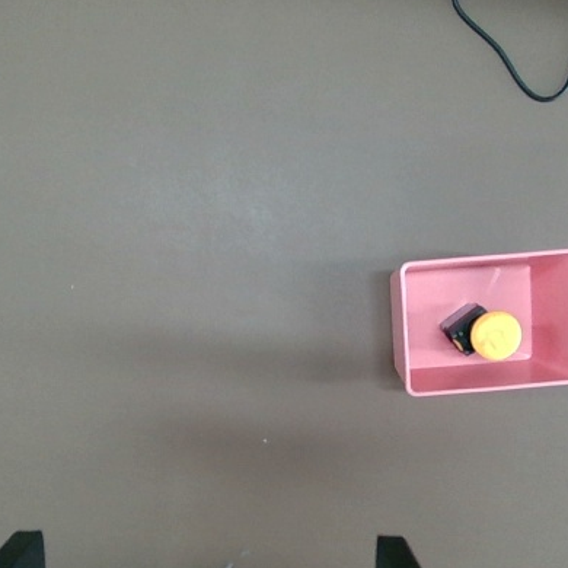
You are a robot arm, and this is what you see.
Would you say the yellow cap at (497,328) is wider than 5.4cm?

Nope.

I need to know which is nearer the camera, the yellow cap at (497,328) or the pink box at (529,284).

The yellow cap.

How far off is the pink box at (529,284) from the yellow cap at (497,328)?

Approx. 10.4cm.

